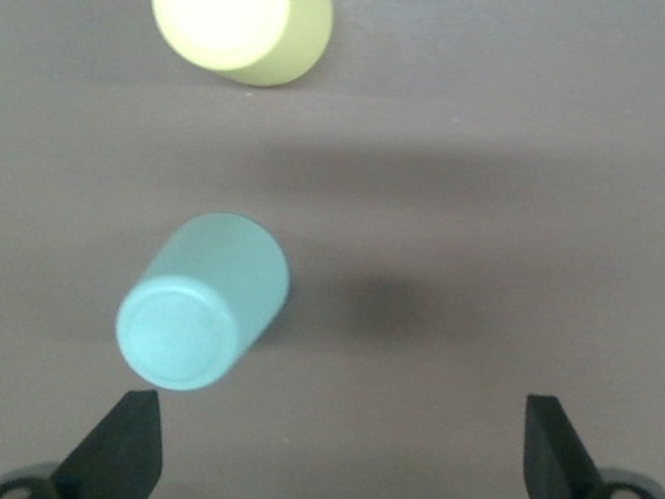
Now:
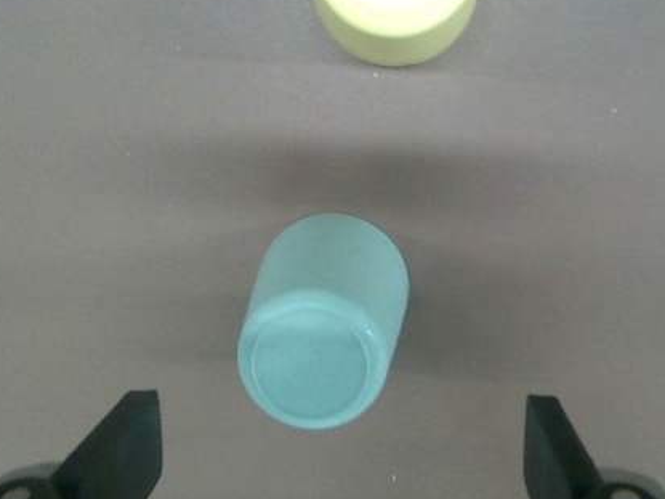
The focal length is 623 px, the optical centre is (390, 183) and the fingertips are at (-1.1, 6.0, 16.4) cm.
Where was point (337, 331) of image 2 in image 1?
[193, 309]
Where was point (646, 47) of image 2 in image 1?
[479, 65]
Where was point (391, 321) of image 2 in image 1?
[258, 303]
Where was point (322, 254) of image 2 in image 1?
[197, 247]
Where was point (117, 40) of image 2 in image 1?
[29, 68]
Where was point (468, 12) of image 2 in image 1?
[315, 41]
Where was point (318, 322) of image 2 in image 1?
[178, 302]
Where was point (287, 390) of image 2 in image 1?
[157, 359]
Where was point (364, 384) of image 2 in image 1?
[219, 352]
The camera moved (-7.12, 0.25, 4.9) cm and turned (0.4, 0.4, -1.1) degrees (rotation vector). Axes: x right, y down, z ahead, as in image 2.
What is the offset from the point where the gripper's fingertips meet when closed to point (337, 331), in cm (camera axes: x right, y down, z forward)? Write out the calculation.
In image 1: (193, 309)
Lens distortion: small
Corrected for the turn = (193, 309) rotated by (-0.4, -0.4, 1.1) degrees = (185, 310)
Shift in x = 185 - 337 = -152 px
Pixels from centre = 185 - 390 = -205 px
Depth = (focal length × move right - pixels from centre × move ahead) / shift = (623 × (-7.12) - (-205) × 4.9) / (-152) = (-4435.76 - (-1004.5)) / (-152) = -3431.26 / (-152) = 22.6 cm
Right of the camera = (x - centre x) × depth / focal length = (337 - 390) × 22.6 / 623 = -1.9 cm
Down from the camera = (y - centre y) × depth / focal length = (331 - 183) × 22.6 / 623 = 5.4 cm
Offset = (right, down, depth) - fingertips = (-1.9, 5.4, 22.6) - (-1.1, 6.0, 16.4) = (-0.8, -0.6, 6.2) cm
Between the fingers? no
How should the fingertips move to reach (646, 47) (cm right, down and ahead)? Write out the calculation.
In image 1: (479, 65)
Lens distortion: small
Corrected for the turn = (479, 65) rotated by (-0.4, -0.4, 1.1) degrees = (477, 71)
Shift in x = 477 - 646 = -169 px
Pixels from centre = 477 - 390 = 87 px
Depth = (focal length × move right - pixels from centre × move ahead) / shift = (623 × (-7.12) - 87 × 4.9) / (-169) = (-4435.76 - 426.3) / (-169) = -4862.06 / (-169) = 28.8 cm
Right of the camera ≈ 12.0 cm
Down from the camera ≈ -6.4 cm
Offset = (right, down, depth) - fingertips = (12.0, -6.4, 28.8) - (-1.1, 6.0, 16.4) = (13.1, -12.4, 12.4) cm
Between the fingers? no
